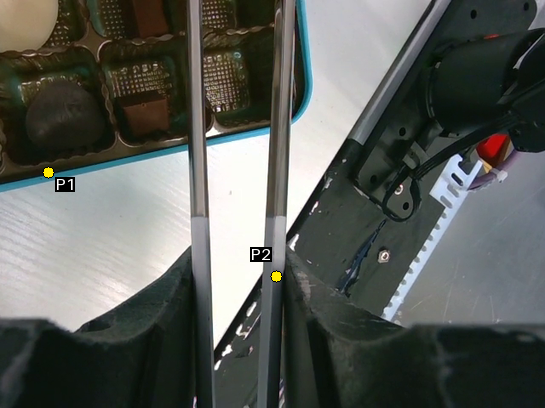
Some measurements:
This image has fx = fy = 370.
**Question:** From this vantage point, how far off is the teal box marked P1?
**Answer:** Roughly 14 centimetres

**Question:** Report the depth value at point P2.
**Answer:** Roughly 11 centimetres

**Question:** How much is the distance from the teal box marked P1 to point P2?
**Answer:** Roughly 10 centimetres

